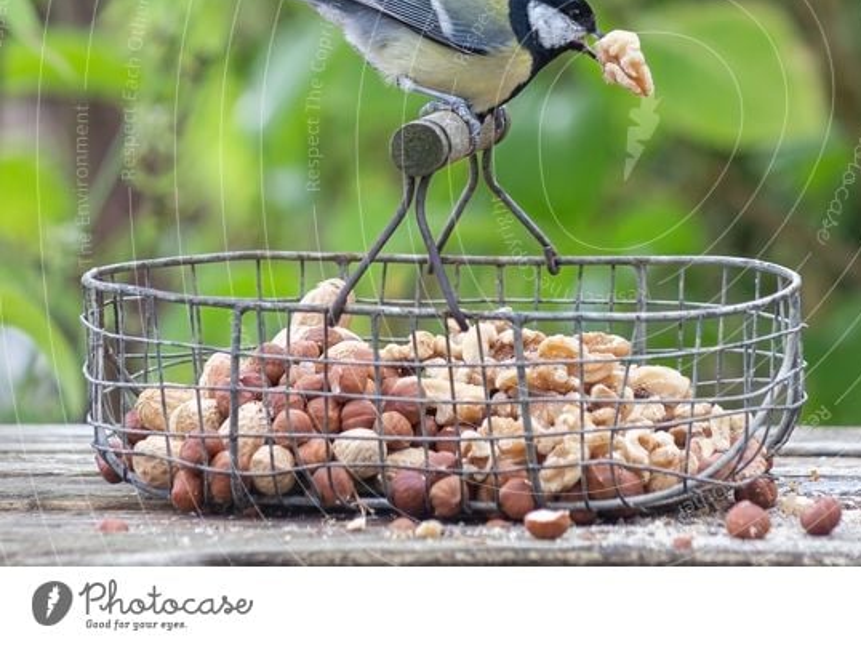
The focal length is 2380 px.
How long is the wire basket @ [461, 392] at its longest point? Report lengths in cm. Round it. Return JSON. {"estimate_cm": 23}
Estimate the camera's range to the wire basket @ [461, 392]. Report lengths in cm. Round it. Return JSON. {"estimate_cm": 77}
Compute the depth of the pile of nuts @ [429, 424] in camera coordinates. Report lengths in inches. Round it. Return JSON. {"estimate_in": 30}
